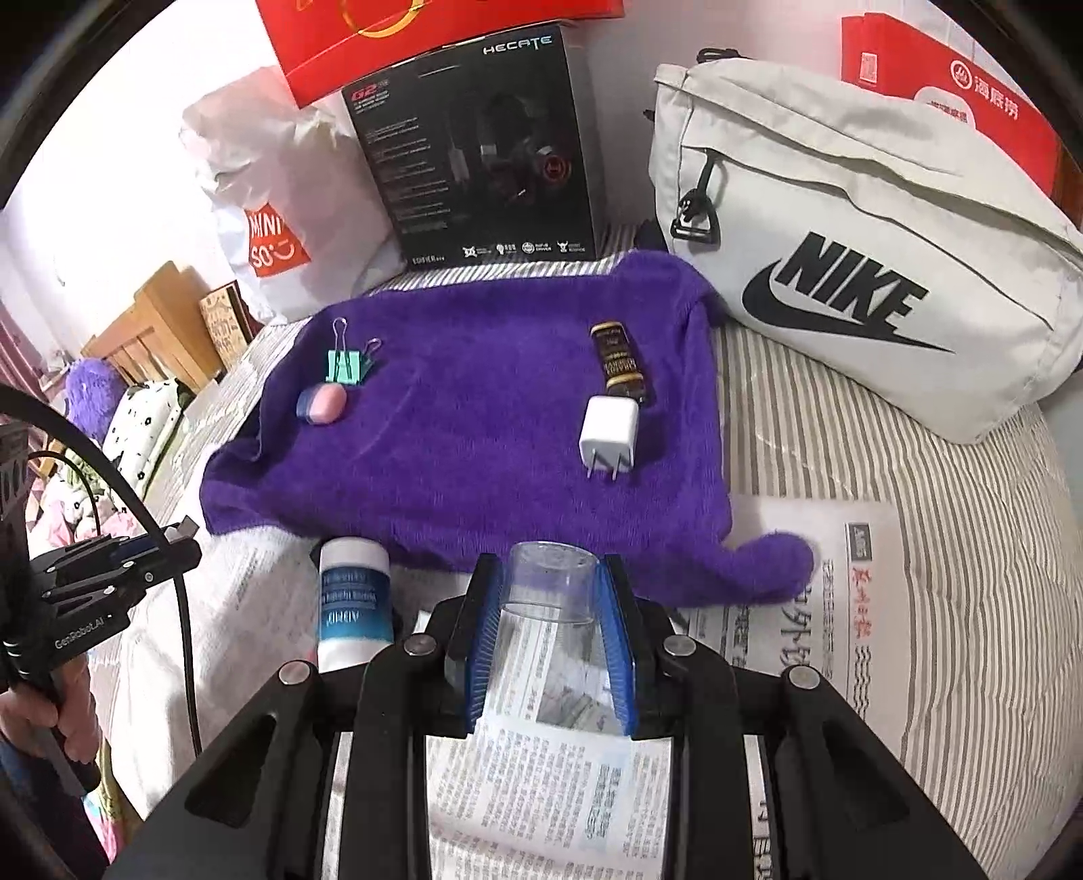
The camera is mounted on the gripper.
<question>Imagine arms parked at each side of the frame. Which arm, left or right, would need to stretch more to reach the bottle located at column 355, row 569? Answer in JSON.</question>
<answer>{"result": "right"}</answer>
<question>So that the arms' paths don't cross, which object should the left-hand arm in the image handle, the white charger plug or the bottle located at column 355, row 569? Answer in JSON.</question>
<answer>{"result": "the bottle"}</answer>
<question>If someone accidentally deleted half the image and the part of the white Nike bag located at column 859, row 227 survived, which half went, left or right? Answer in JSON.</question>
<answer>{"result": "left"}</answer>
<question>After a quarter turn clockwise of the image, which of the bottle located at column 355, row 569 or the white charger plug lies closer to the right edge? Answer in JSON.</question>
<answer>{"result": "the white charger plug"}</answer>
